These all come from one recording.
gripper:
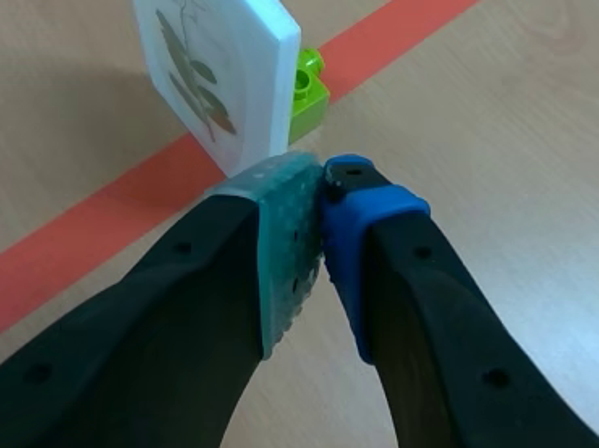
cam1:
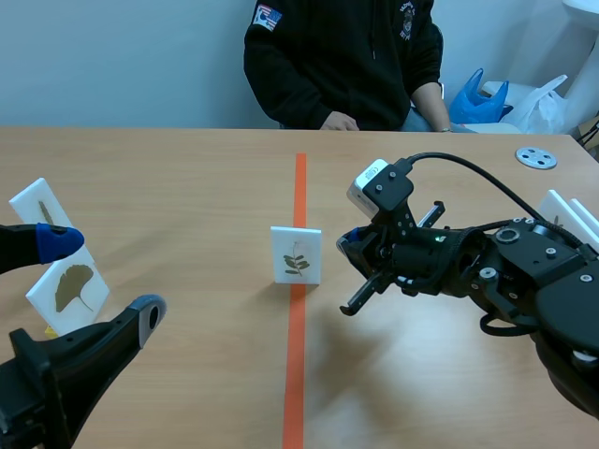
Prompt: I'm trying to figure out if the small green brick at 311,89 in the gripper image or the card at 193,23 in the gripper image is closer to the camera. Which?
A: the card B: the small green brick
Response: A

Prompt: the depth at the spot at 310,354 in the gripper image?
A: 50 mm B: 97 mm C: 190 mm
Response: C

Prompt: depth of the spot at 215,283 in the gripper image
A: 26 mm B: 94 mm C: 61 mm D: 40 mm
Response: B

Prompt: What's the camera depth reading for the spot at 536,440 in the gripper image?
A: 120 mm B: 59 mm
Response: B

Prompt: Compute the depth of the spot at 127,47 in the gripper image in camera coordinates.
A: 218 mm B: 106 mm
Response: A

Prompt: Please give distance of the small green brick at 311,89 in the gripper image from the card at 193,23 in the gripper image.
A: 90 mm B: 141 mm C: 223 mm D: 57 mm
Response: D

